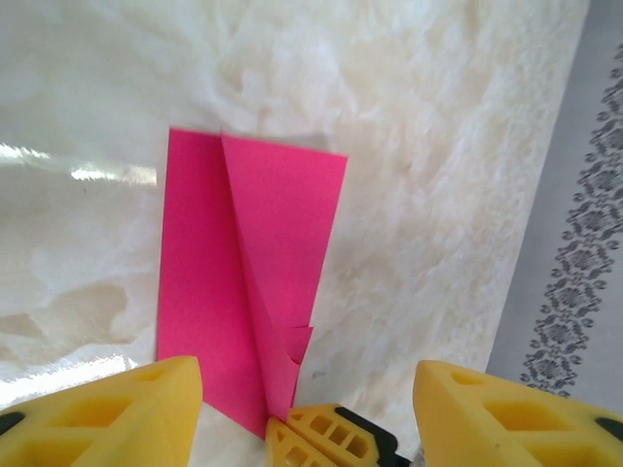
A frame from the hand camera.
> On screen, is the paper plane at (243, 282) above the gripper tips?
Yes.
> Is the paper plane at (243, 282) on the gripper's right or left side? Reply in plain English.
Left, no doubt.
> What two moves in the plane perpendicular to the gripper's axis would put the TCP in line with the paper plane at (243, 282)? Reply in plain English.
It's 1.2 inches to the left and 1.2 inches down.
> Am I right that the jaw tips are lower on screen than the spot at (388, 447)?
No.
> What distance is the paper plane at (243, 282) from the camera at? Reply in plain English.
That's 7.3 inches.
